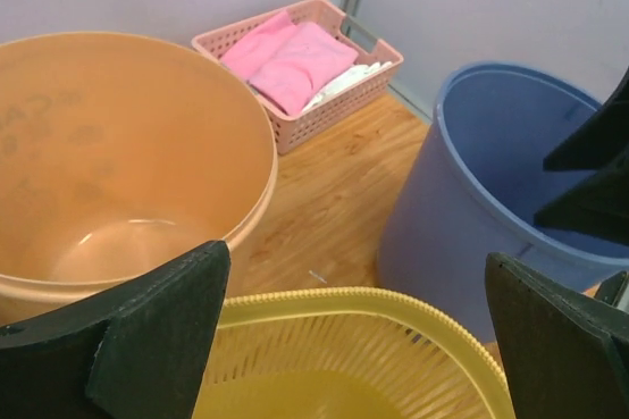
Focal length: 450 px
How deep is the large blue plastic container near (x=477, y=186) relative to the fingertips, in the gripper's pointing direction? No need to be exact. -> about 6 inches
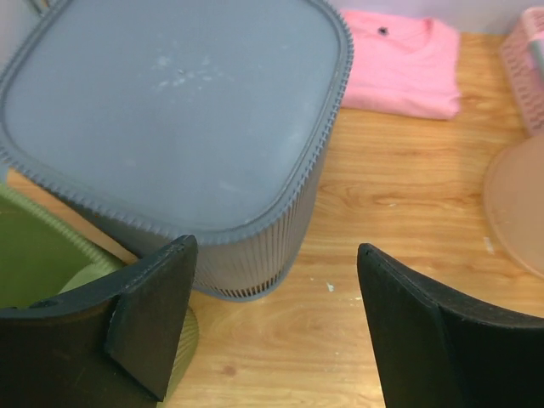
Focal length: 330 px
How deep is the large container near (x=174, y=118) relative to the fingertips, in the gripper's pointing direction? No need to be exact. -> about 4 inches
